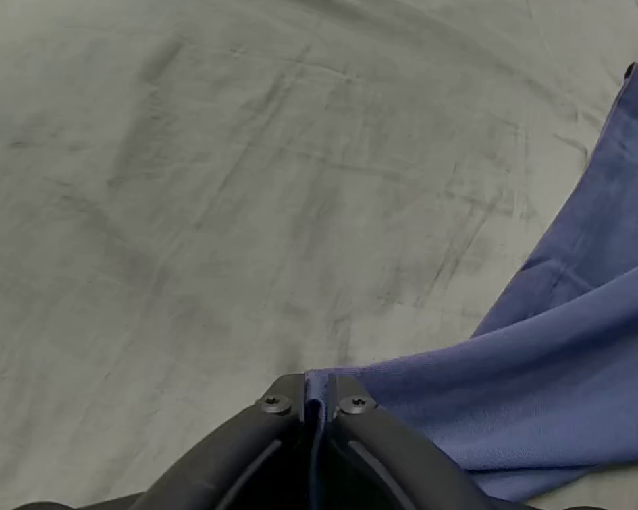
farther object (the spot at pixel (227, 337) | the spot at pixel (497, 174))	the spot at pixel (497, 174)
farther object (the spot at pixel (607, 314) | the spot at pixel (145, 61))	the spot at pixel (145, 61)
farther object (the spot at pixel (288, 23) | the spot at pixel (165, 447))	the spot at pixel (288, 23)
depth reading for the spot at pixel (96, 398)	13 cm
dist the spot at pixel (227, 337) to the spot at pixel (165, 447)	5 cm
